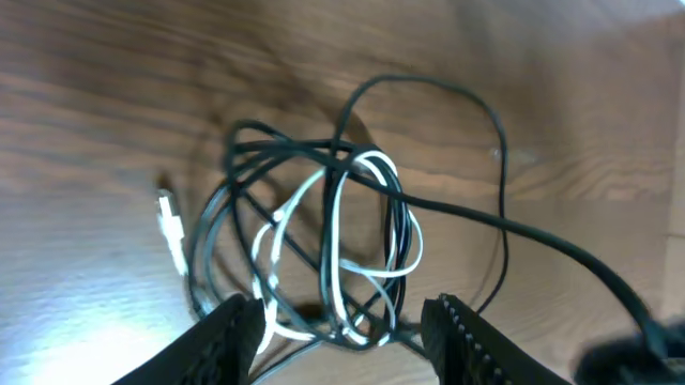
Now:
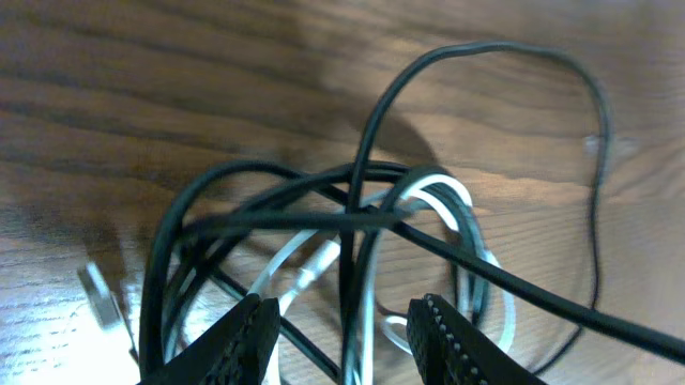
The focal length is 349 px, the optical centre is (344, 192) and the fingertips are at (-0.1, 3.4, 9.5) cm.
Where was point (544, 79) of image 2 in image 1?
[452, 107]
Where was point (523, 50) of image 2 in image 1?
[440, 84]
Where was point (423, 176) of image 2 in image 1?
[367, 151]
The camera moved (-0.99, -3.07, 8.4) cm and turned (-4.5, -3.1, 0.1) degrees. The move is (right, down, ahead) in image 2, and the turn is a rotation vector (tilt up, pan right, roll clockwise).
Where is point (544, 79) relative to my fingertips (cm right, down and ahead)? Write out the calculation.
Match in image 1: (452, 107)
Lens distortion: small
Without the rotation = (452, 107) rotated by (4.5, 3.1, -0.1) degrees = (476, 75)
Parallax in x = 476 - 544 = -68 px
Pixels from centre = 476 - 344 = 132 px
Depth = (focal length * move right - pixels from centre * move ahead) / parallax = (349 * (-0.99) - 132 * 8.4) / (-68) = (-345.51 - 1108.8) / (-68) = -1454.31 / (-68) = 21.4 cm
Right of the camera: about 12.3 cm
Down from the camera: about -7.1 cm
From the fingertips = (right, down, depth) - fingertips = (12.3, -7.1, 21.4) - (-0.1, 3.4, 9.5) = (12.4, -10.5, 11.9) cm
Is that point where the fingertips would close? no
